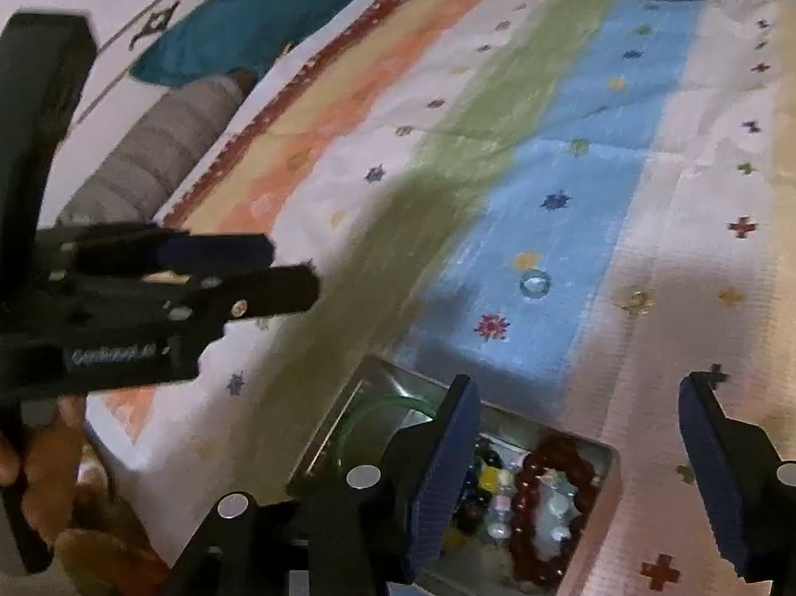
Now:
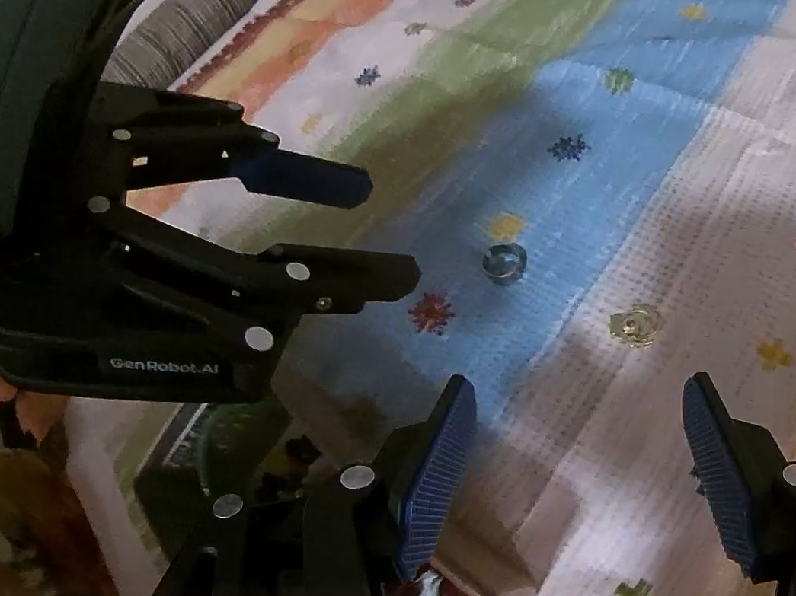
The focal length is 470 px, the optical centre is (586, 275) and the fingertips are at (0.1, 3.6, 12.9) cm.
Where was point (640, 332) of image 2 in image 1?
[640, 303]
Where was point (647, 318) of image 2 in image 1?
[642, 294]
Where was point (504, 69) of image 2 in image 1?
[488, 153]
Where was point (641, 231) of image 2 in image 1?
[623, 243]
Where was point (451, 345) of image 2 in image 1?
[513, 344]
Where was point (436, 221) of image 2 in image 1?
[474, 267]
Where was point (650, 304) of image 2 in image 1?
[641, 286]
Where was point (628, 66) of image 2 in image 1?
[582, 135]
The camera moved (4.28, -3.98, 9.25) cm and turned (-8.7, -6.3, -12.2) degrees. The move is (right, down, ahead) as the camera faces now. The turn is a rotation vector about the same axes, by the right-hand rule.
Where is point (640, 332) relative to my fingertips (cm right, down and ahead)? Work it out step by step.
Match in image 1: (640, 303)
Lens distortion: small
With the camera's turn undone = (640, 303) rotated by (8.7, 6.3, 12.2) degrees = (693, 248)
Parallax in y = 248 − 332 = -84 px
Pixels from centre = 248 − 275 = -27 px
Depth = (focal length × move down − pixels from centre × move ahead) ÷ parallax = (470 × (-3.98) − (-27) × 9.25) ÷ (-84) = (-1870.6 − (-249.75)) ÷ (-84) = -1620.85 ÷ (-84) = 19.3 cm
Right of the camera = (x − centre x) × depth ÷ focal length = (640 − 586) × 19.3 ÷ 470 = 2.2 cm
Down from the camera = (y − centre y) × depth ÷ focal length = (332 − 275) × 19.3 ÷ 470 = 2.3 cm
From the fingertips = (right, down, depth) − fingertips = (2.2, 2.3, 19.3) − (0.1, 3.6, 12.9) = (2.1, -1.3, 6.4) cm
Is that point where the fingertips would close? no
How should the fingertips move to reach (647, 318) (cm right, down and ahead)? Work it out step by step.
Match in image 1: (642, 294)
Lens distortion: small
With the camera's turn undone = (642, 294) rotated by (8.7, 6.3, 12.2) degrees = (698, 240)
Parallax in y = 240 − 318 = -78 px
Pixels from centre = 240 − 275 = -35 px
Depth = (focal length × move down − pixels from centre × move ahead) ÷ parallax = (470 × (-3.98) − (-35) × 9.25) ÷ (-78) = (-1870.6 − (-323.75)) ÷ (-78) = -1546.85 ÷ (-78) = 19.8 cm
Right of the camera = (x − centre x) × depth ÷ focal length = (647 − 586) × 19.8 ÷ 470 = 2.6 cm
Down from the camera = (y − centre y) × depth ÷ focal length = (318 − 275) × 19.8 ÷ 470 = 1.8 cm
From the fingertips = (right, down, depth) − fingertips = (2.6, 1.8, 19.8) − (0.1, 3.6, 12.9) = (2.5, -1.8, 6.9) cm
Is that point where the fingertips would close? no
